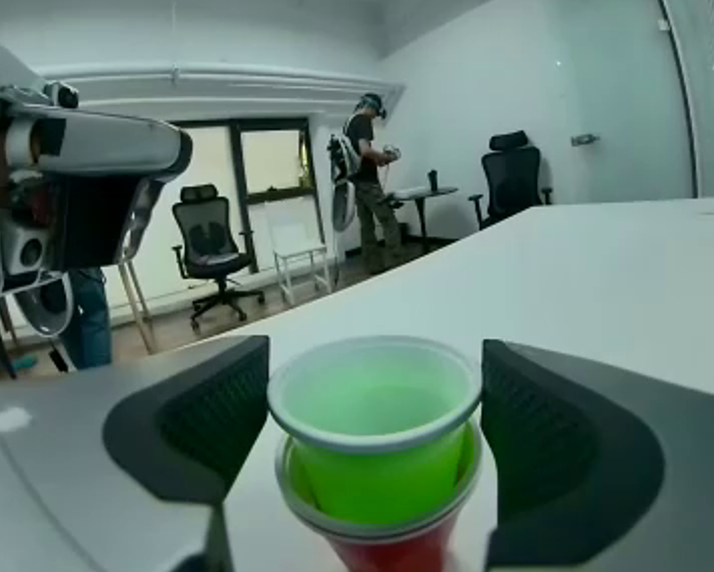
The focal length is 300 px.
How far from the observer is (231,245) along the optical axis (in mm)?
2872

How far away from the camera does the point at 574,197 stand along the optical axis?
7.259ft

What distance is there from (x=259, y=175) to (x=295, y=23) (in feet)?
6.302

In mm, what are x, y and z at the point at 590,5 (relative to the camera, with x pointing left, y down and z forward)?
(-1922, -2115, 1333)

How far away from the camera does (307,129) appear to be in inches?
137.88

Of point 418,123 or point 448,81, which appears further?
point 418,123

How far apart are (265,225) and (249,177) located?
60.8 centimetres

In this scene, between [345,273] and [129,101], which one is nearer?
[129,101]

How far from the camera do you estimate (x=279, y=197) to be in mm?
3580

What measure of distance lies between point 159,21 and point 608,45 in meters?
4.148

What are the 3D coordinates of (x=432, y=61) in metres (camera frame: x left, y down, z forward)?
(-0.873, -2.556, 2.793)

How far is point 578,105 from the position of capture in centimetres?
184.1

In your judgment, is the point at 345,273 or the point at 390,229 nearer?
the point at 390,229

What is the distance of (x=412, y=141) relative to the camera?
11.504 feet

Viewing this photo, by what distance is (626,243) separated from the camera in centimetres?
45.8

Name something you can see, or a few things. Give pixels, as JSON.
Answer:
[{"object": "red cup", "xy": [396, 560]}]

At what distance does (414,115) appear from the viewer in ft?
10.890

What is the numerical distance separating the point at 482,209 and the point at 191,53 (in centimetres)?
350.1
